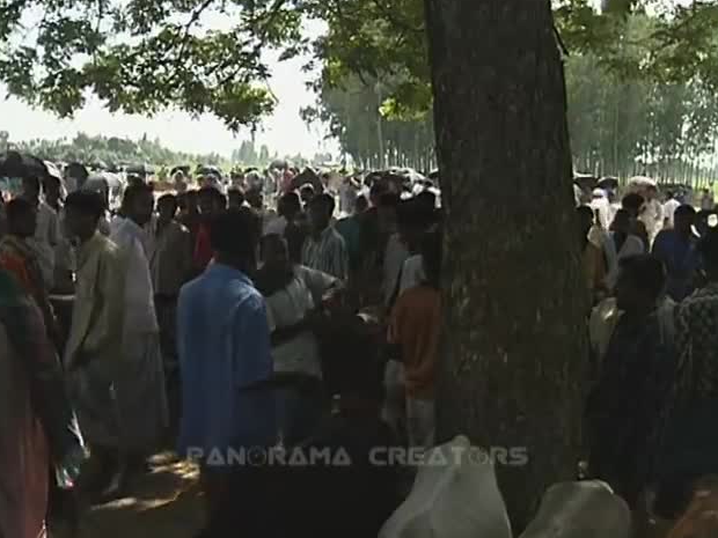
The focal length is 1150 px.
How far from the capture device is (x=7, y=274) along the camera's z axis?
3.70 metres

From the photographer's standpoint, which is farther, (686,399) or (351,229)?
(351,229)

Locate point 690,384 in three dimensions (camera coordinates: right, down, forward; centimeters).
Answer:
(116, 40, 403)

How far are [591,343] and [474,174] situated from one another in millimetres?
1668

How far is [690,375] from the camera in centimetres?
402

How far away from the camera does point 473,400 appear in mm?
4492

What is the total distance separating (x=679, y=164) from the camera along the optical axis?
49.4m

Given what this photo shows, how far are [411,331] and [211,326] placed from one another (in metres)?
1.18

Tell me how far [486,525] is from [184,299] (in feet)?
5.23

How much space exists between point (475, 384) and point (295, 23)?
7.24 m

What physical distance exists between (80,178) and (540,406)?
47.8ft

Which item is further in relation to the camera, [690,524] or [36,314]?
[36,314]

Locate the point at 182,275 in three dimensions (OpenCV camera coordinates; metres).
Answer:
(-1.32, 0.05, 8.61)

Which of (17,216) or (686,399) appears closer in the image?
(686,399)

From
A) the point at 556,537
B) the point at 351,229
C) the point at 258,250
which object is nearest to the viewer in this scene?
the point at 556,537

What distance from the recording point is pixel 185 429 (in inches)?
181

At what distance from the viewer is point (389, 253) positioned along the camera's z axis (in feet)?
25.6

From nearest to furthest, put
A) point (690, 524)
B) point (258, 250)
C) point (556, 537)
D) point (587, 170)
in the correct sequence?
point (690, 524) < point (556, 537) < point (258, 250) < point (587, 170)

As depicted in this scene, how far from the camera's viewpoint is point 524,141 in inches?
171

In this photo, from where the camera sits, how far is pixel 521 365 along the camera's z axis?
4414 mm

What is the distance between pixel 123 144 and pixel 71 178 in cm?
5125

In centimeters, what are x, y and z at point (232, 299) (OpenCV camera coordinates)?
(-48, 11, 433)

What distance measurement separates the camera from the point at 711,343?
3.95 meters
